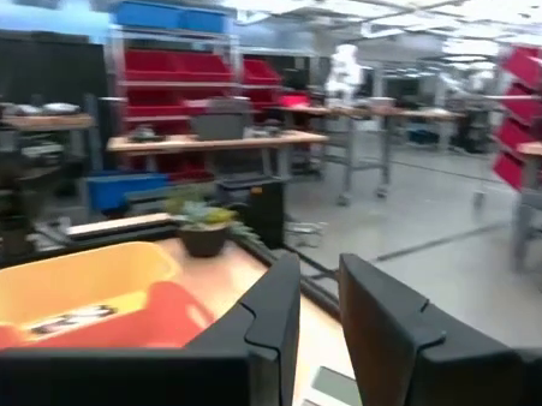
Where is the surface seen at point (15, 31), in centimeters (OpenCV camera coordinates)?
(-216.5, -145.0, 332.0)

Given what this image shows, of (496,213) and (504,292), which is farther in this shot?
(496,213)

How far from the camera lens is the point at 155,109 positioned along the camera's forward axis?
11.189 feet

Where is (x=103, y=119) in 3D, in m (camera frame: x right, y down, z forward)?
(-1.399, -0.701, 3.292)

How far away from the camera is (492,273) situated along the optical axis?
2.361 metres

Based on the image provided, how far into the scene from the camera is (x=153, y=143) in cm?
296.0

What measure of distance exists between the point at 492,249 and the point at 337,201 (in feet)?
5.116

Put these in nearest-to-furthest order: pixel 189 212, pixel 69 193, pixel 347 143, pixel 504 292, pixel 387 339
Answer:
pixel 387 339 → pixel 189 212 → pixel 504 292 → pixel 69 193 → pixel 347 143

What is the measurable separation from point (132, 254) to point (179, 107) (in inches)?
125.77

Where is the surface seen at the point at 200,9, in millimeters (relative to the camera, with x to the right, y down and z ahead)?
(-669, -1838, 3679)

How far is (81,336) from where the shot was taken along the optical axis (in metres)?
0.383

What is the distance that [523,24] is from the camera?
4.497m

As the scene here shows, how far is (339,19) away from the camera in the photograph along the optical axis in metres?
5.063

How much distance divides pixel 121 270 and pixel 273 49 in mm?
4716

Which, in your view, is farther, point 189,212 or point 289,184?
point 289,184

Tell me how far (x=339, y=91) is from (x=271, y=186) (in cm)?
146.2

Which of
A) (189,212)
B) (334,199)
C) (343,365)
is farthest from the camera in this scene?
(334,199)

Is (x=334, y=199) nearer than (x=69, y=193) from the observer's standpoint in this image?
No

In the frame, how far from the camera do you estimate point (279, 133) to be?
128.98 inches

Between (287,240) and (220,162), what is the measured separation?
3.429ft

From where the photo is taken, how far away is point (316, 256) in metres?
2.657

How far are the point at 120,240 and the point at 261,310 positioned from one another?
71.7 cm

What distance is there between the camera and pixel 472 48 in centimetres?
510.6
